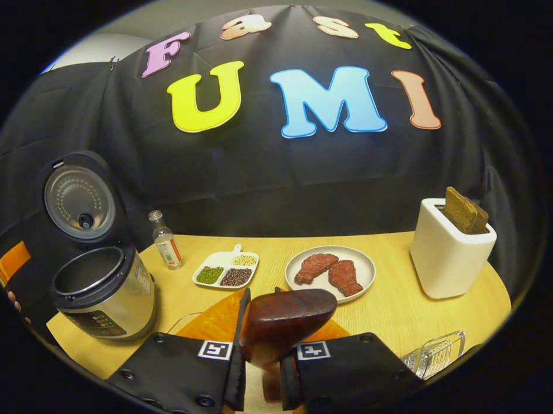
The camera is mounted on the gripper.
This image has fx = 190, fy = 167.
Of point [342, 258] and point [235, 173], which one is farther from the camera? Answer in JSON. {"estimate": "point [235, 173]"}
Of the two, point [225, 334] and point [202, 192], which is closest to the camera? Answer in JSON. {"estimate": "point [225, 334]"}
Point [202, 192] is how far from point [342, 258]? (in mm) Answer in JSON. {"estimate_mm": 539}
How far does point [363, 211] lie from the point of view of this shot? (in mm) Answer in JSON. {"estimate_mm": 618}
